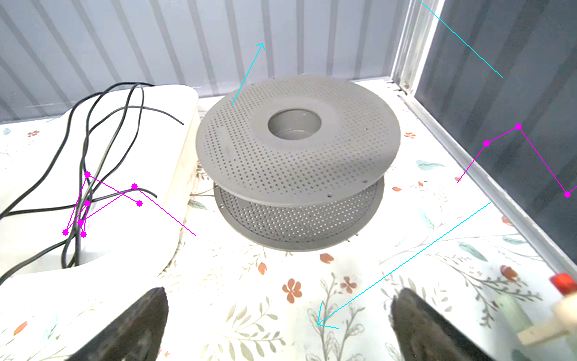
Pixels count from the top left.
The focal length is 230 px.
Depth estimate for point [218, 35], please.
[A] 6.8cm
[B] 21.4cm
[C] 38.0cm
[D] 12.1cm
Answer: [C] 38.0cm
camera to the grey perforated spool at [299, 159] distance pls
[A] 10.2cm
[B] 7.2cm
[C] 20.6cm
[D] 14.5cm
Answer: [C] 20.6cm
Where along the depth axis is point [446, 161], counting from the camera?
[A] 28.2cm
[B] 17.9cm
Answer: [A] 28.2cm
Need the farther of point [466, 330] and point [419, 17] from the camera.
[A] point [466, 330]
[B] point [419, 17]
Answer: [B] point [419, 17]
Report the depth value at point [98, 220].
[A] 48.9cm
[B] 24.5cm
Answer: [B] 24.5cm
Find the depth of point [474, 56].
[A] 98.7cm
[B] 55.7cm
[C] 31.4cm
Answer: [C] 31.4cm
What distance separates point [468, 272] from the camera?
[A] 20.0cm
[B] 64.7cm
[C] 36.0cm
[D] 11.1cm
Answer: [A] 20.0cm
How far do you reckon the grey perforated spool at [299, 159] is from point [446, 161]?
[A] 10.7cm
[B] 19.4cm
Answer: [B] 19.4cm
